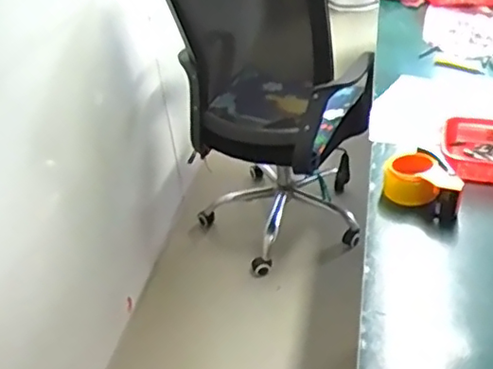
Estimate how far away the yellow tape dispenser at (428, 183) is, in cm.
101.4
